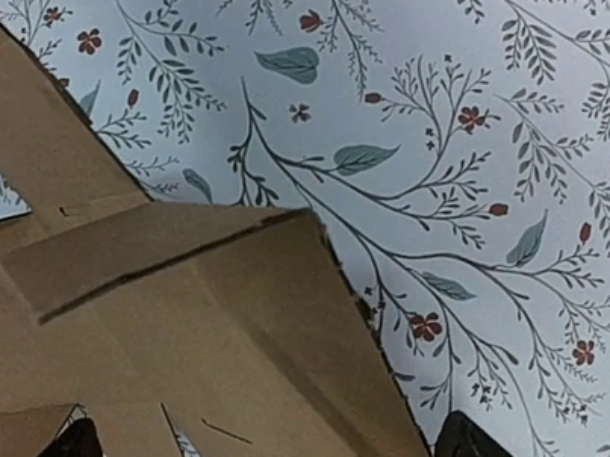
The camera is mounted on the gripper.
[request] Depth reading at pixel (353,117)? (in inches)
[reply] ~10.0 inches.
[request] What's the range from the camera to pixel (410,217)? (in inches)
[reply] ~9.9 inches.
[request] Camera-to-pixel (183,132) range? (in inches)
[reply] ~10.4 inches.
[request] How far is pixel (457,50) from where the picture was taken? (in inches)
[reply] ~9.7 inches.
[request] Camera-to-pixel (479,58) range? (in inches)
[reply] ~9.7 inches.
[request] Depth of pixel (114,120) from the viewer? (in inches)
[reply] ~10.6 inches.
